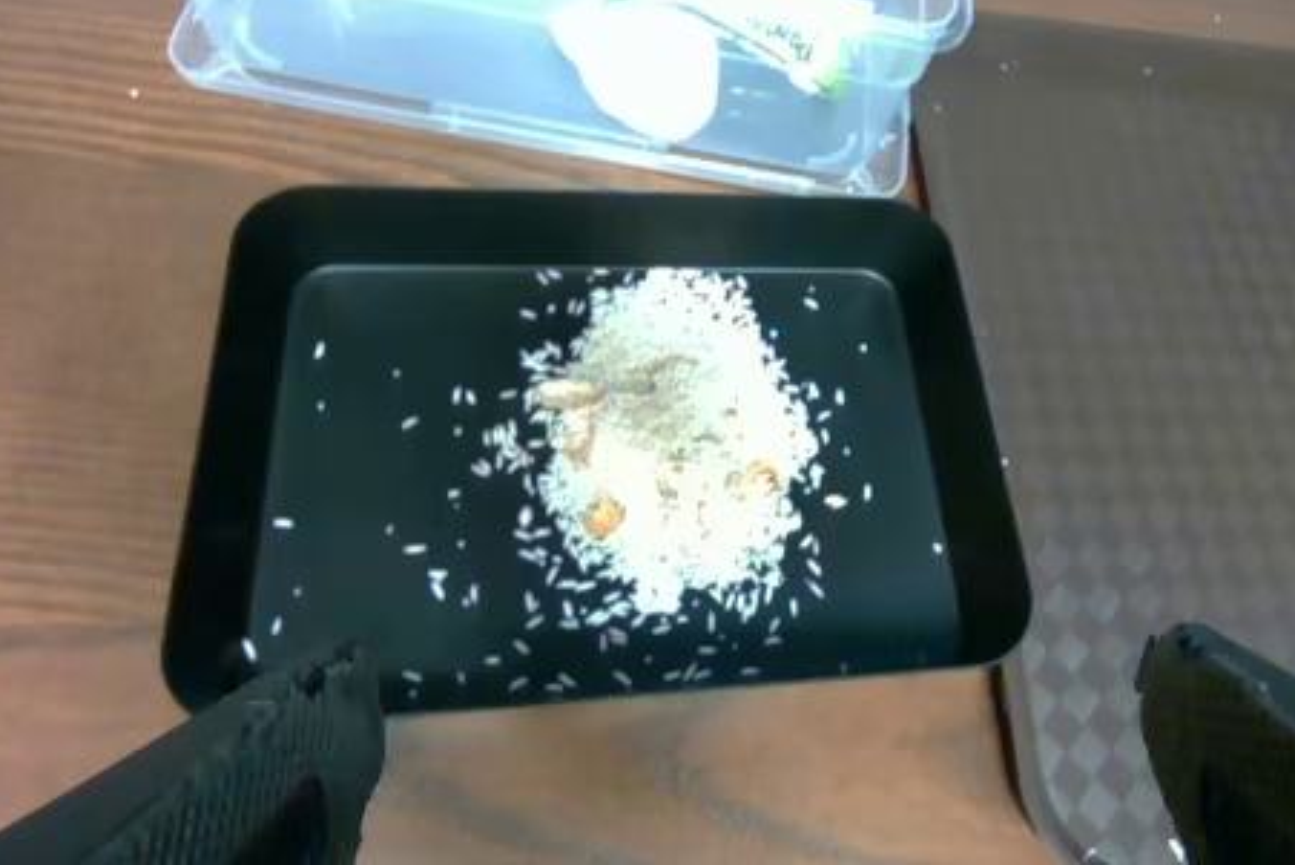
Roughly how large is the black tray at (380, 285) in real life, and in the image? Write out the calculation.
Physical span ≈ 27.4 cm
Edges: (199, 449), (994, 449)
Apparent span = 994 − 199 = 795 px
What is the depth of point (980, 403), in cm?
35.7
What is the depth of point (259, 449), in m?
0.325
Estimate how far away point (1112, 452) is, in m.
0.396
